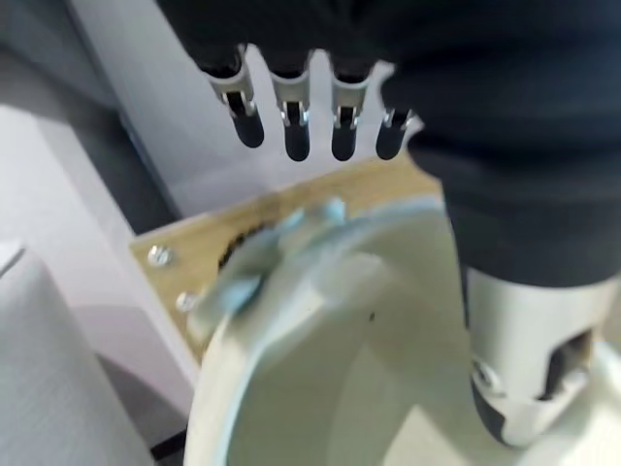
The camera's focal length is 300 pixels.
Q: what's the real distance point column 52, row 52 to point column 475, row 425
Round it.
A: about 28 centimeters
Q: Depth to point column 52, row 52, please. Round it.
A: about 16 centimeters
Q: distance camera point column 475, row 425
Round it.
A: about 12 centimeters
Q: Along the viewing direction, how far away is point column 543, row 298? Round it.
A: about 6 centimeters
